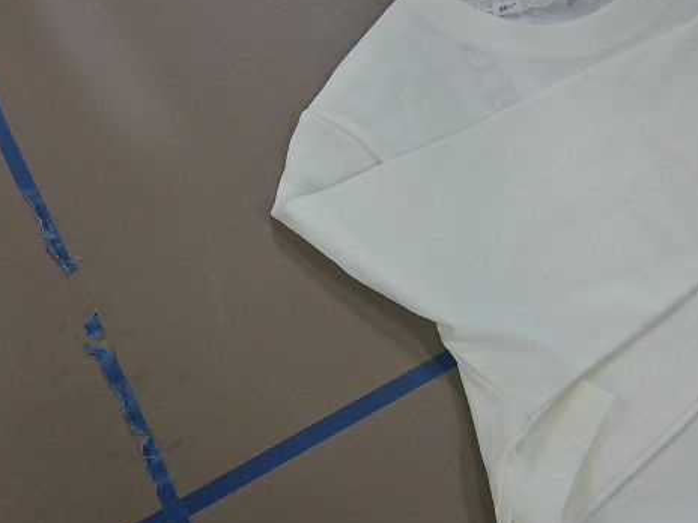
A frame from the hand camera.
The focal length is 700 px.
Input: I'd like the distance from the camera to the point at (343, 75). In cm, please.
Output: ~43 cm
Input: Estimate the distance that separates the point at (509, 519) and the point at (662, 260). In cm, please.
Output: ~17 cm
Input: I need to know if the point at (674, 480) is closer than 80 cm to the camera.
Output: yes
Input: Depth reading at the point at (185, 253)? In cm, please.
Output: ~39 cm
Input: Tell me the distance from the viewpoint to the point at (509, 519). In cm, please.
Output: ~36 cm
